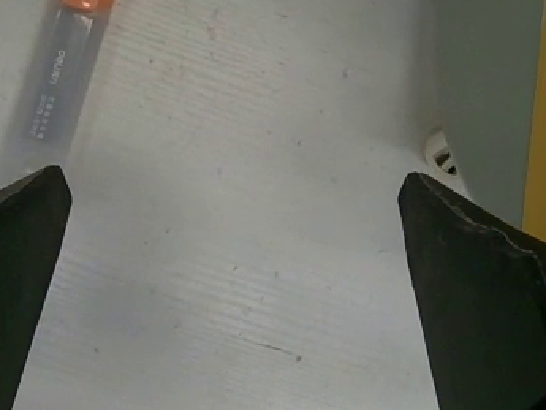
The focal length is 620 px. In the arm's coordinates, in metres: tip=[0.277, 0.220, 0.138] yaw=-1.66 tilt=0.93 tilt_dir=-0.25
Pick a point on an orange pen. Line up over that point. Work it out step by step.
Orange pen: pixel (76, 30)
Going straight down, the gripper lands at: (184, 162)
Gap right in the picture ≈ -0.046 m
Gap up in the picture ≈ 0.055 m
Picture right, in the arm's axes = (cos(yaw), sin(yaw)) = (cos(-1.66), sin(-1.66)) = (-0.089, -0.996)
Picture up, in the arm's axes = (-sin(yaw), cos(yaw)) = (0.996, -0.089)
Move = gap right × picture right + gap up × picture up = -0.046 × (-0.089, -0.996) + 0.055 × (0.996, -0.089) = (0.059, 0.041) m
Goal = tip + move = (0.277, 0.220) + (0.059, 0.041) = (0.336, 0.261) m
Length of the move = √(0.059² + 0.041²) = 0.072 m
Lined up to begin with (within 0.02 m)? 0.072 ≥ 0.02, so no
